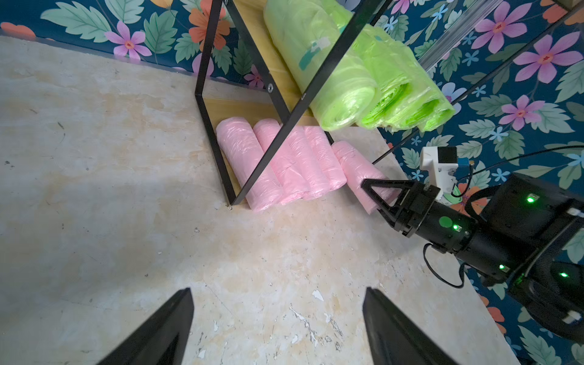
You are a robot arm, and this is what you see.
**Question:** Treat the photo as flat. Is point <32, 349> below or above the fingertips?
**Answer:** In the photo, point <32, 349> is below the fingertips.

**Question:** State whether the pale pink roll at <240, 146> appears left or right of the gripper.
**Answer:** I'd say left.

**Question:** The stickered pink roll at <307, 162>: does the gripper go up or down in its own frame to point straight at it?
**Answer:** It's down in the gripper's frame.

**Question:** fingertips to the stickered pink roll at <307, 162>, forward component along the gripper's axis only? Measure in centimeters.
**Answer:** 25.0cm.

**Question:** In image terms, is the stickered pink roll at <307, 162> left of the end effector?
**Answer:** No.

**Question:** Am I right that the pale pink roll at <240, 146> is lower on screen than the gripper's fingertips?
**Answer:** No.

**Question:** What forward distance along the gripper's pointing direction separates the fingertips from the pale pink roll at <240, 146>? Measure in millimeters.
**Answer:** Something like 222mm.

